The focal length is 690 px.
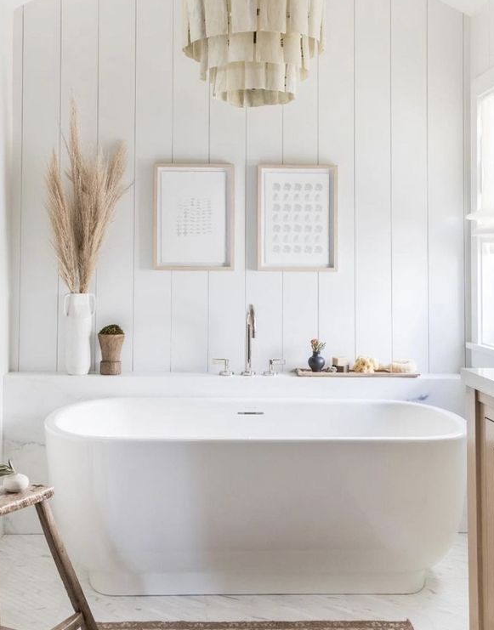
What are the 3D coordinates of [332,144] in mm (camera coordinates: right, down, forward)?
(436, -874, 3566)

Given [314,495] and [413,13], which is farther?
[413,13]

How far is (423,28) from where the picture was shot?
3588 mm

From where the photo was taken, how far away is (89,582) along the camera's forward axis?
2717 mm

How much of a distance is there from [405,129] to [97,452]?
228 cm

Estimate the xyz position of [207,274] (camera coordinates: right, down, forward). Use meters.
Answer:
(-0.20, -0.21, 3.51)

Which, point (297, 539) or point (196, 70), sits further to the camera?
point (196, 70)

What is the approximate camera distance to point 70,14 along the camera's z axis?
346 centimetres

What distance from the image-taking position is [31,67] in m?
3.44

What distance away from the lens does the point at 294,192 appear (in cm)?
352

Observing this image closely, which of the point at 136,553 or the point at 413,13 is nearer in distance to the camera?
the point at 136,553

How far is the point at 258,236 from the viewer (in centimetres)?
350

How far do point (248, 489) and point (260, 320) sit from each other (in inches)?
48.2

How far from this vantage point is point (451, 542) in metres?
2.59

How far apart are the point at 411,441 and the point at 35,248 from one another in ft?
6.78

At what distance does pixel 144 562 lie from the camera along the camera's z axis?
8.40 feet

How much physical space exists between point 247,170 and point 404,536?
193 cm

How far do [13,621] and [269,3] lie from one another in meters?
2.24

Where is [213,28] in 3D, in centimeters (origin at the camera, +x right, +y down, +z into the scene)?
(-10, -89, 215)

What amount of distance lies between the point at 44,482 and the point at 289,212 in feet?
5.90

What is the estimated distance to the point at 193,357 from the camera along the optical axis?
3.52 meters
